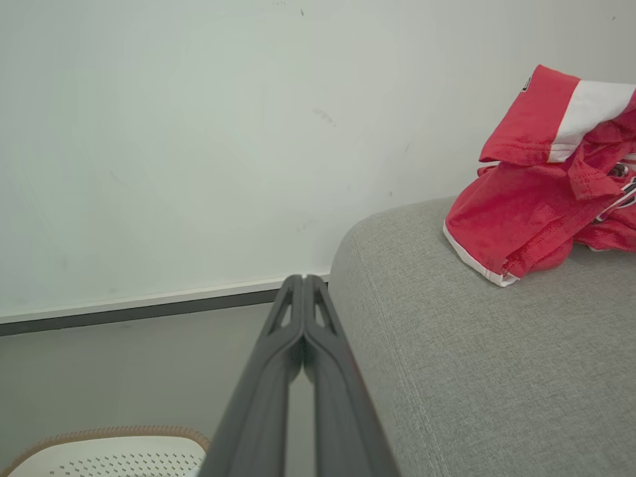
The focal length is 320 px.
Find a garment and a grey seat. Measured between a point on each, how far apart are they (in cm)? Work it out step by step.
Garment: at (581, 186), depth ≈ 22.5 cm
Grey seat: at (557, 375), depth ≈ 20.2 cm
Difference across the image ≈ 13.4 cm
Depth difference = 22.5 − 20.2 = 2.3 cm
Distance = √(difference across the image² + depth difference²) = √(13.4² + 2.3²) = 13.6 cm
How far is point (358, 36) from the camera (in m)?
0.53
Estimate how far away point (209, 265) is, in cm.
77.3
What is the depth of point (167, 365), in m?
0.71
